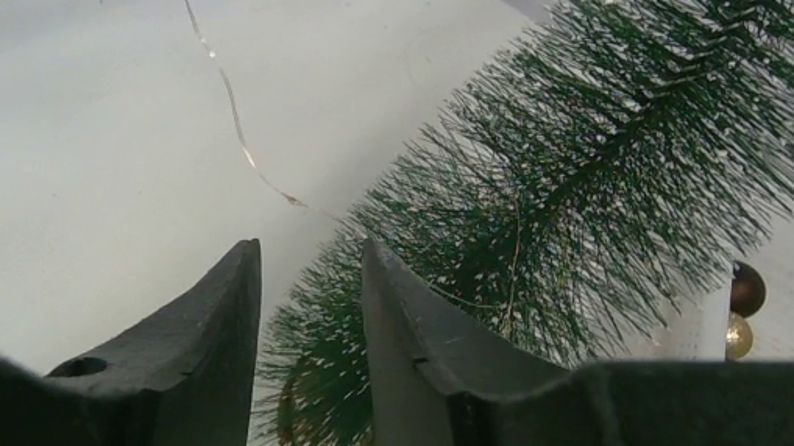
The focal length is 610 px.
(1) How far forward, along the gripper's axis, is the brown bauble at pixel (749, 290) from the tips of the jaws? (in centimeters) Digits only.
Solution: 14.1
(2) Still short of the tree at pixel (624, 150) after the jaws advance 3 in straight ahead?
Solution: No
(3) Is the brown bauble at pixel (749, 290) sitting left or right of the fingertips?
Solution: right
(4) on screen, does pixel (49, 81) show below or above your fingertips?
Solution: Above
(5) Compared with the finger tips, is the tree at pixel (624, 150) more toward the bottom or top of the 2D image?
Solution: Top
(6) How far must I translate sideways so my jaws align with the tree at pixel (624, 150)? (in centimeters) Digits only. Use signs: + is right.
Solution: +10.2
